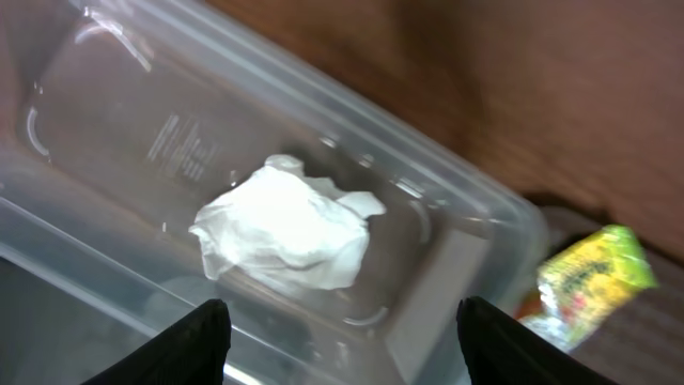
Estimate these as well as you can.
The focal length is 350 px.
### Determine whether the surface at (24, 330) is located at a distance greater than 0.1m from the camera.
Yes.

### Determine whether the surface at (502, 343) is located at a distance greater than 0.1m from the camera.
No.

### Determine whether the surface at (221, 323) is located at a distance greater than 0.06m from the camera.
Yes.

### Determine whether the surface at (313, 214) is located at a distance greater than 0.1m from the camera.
Yes.

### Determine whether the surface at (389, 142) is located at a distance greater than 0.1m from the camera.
Yes.

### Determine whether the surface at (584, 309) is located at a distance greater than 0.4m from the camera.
No.

